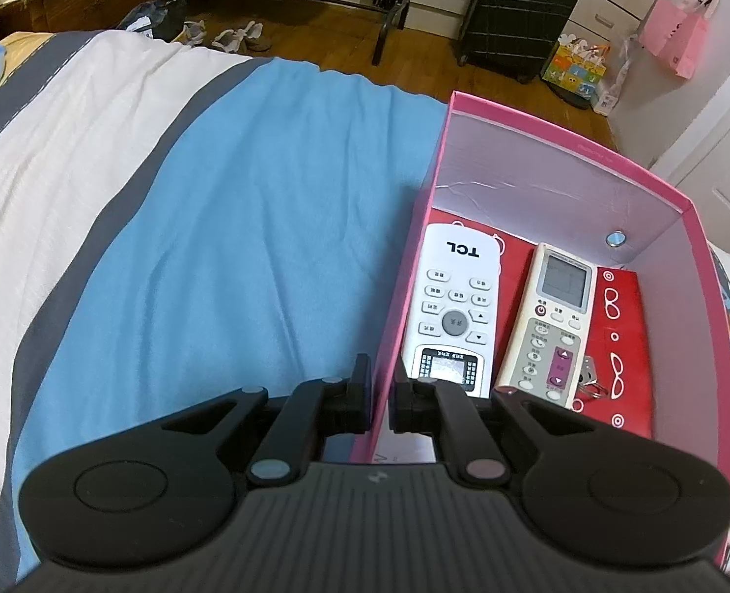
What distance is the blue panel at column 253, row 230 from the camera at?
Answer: That's 26 cm.
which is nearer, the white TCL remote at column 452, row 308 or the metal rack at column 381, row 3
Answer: I'd say the white TCL remote.
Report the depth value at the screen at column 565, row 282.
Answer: The screen at column 565, row 282 sits about 24 cm away.
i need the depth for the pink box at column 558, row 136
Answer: 21 cm from the camera.
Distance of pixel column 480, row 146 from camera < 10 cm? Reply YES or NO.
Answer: NO
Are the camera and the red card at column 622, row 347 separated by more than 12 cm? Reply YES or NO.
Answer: YES
